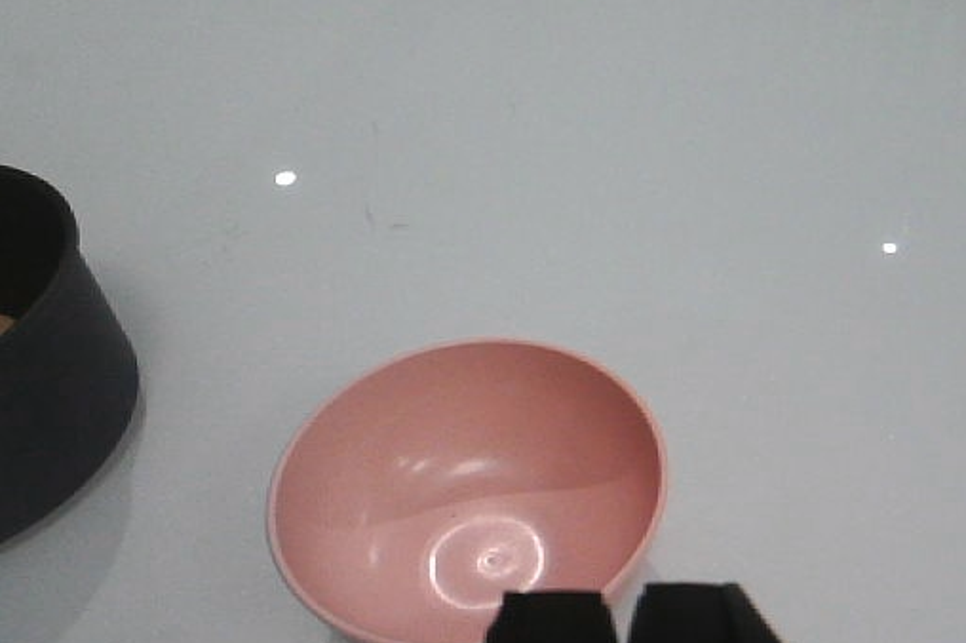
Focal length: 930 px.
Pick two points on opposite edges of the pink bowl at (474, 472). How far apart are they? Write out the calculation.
Physical span ≈ 13.0 cm
Opposite edges: (281, 568), (650, 417)
Span in the image = √((650 − 281)² + (568 − 417)²) = 399 px
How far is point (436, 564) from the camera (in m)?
0.35
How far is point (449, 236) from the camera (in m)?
0.51
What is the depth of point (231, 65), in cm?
65.9
